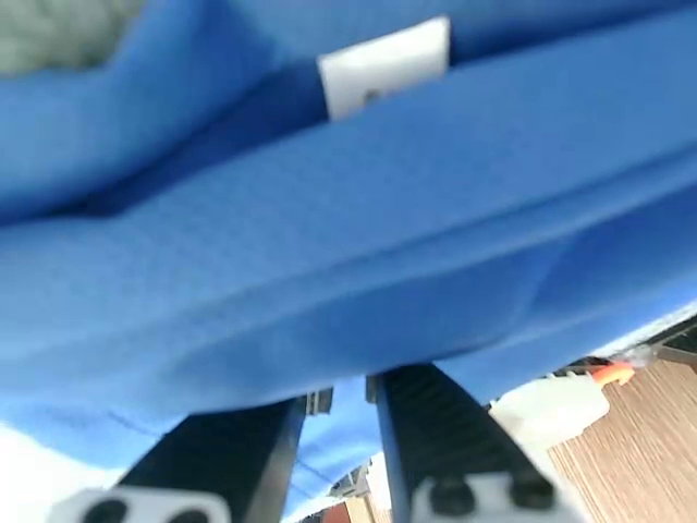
From this vantage point, how far off is the spot at pixel (541, 406)?
Options: 0.089 meters | 0.191 meters | 0.042 meters
=> 0.191 meters
What's the z-distance of the spot at pixel (687, 312) from the camera?
Options: 0.208 meters | 0.319 meters
=> 0.208 meters
What distance separates the spot at pixel (541, 406) from the spot at pixel (615, 432)?
Options: 0.226 meters | 0.110 meters | 0.464 meters
=> 0.226 meters
The spot at pixel (637, 400) and the spot at pixel (521, 455): which one is nearer to the camera?
Options: the spot at pixel (521, 455) | the spot at pixel (637, 400)
=> the spot at pixel (521, 455)
